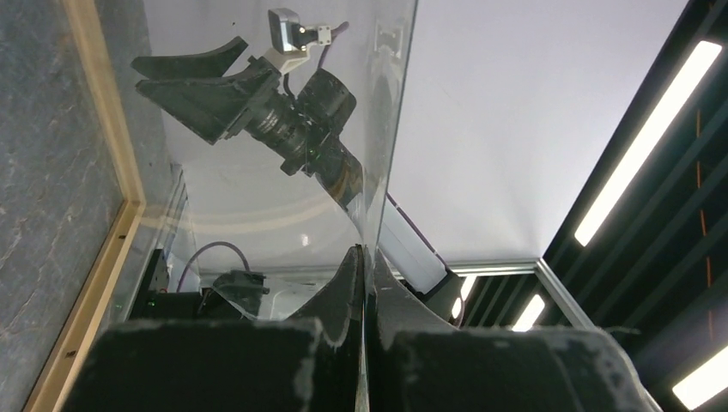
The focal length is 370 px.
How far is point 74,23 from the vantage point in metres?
0.31

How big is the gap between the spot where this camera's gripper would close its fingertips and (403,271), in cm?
38.9

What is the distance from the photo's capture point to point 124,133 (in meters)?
0.39

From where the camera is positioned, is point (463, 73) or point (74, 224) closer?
point (74, 224)

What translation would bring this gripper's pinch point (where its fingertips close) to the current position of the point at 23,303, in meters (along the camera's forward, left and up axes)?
(0.103, 0.236, -0.047)

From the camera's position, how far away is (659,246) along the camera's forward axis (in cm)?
188.6

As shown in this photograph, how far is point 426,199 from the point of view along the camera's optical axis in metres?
0.86

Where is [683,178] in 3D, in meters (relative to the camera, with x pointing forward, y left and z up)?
(1.783, -1.519, 0.144)

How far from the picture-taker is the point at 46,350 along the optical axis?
27.8cm

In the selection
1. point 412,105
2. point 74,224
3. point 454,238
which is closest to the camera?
point 74,224

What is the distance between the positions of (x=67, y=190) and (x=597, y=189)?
8.216 ft

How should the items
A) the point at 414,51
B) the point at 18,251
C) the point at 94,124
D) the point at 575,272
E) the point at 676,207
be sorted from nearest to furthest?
1. the point at 18,251
2. the point at 94,124
3. the point at 414,51
4. the point at 676,207
5. the point at 575,272

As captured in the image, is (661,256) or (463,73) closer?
(463,73)

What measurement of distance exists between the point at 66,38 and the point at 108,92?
70 mm

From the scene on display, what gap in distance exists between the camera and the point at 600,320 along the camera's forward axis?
224.7cm

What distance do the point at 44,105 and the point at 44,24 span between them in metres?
0.06

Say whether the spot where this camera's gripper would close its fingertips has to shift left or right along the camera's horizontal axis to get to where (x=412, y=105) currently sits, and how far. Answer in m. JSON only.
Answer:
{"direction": "right", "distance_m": 0.083}

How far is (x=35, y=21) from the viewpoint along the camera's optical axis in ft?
0.87

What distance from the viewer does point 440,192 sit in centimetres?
85.6

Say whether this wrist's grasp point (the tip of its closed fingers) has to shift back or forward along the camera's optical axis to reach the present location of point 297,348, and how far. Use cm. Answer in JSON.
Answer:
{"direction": "back", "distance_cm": 11.7}

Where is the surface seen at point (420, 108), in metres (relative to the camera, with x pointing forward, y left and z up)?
(0.719, -0.096, 0.192)

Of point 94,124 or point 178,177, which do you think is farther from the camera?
point 178,177

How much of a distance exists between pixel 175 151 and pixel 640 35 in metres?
0.91

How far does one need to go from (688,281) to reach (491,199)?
155.6 centimetres

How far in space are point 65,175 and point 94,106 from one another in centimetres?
8.7

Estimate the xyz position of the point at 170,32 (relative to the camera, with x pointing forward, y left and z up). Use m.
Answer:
(0.528, 0.287, 0.252)

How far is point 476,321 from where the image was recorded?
3.20 meters
